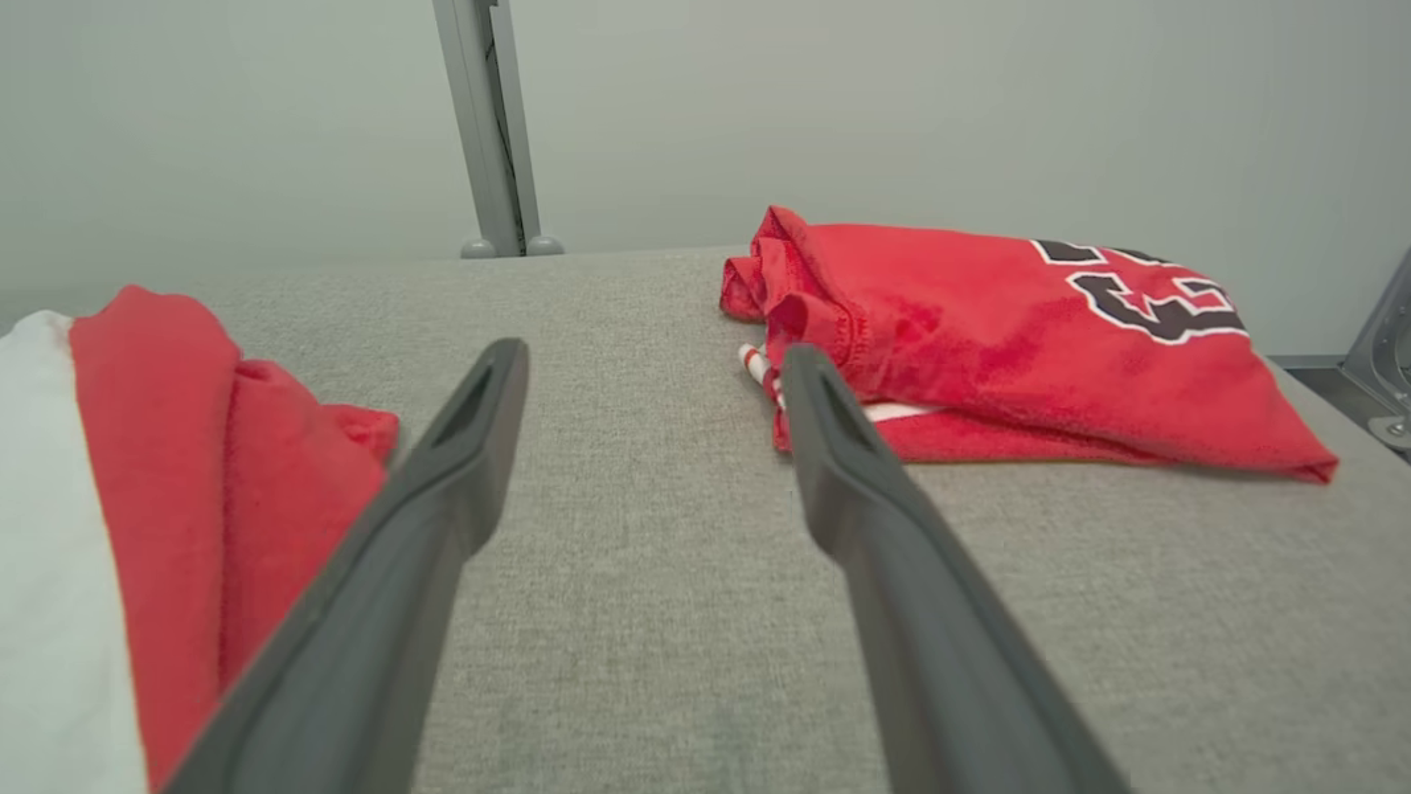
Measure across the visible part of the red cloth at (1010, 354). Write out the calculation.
True size ≈ 19.6 cm
Edges: (766, 323), (1278, 388)
Size in the image = √((1278 − 766)² + (388 − 323)²) = 516 px
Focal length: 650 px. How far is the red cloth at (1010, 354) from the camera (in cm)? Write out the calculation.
Distance = focal length × true size ÷ size in the image = 650 × 19.6 ÷ 516 = 24.7 cm
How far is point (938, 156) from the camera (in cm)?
64.7
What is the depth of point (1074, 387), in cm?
22.9
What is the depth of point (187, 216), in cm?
66.8
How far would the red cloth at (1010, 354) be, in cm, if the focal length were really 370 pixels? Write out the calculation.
Distance = focal length × true size ÷ size in the image = 370 × 19.6 ÷ 516 = 14.1 cm
